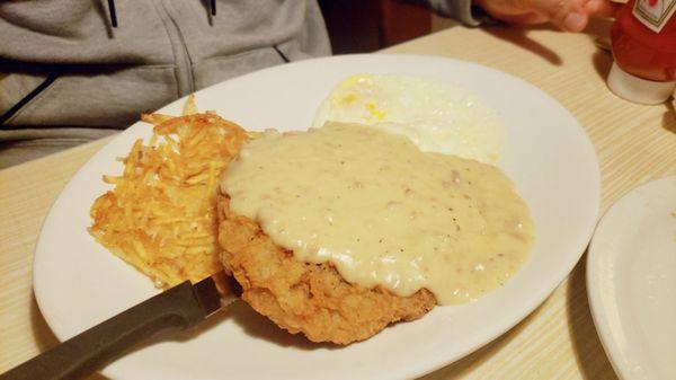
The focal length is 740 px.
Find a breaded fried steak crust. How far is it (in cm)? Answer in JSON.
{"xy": [308, 288], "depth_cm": 41.0}
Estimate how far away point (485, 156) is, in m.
0.522
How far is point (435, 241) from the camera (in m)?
0.418
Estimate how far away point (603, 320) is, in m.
0.390
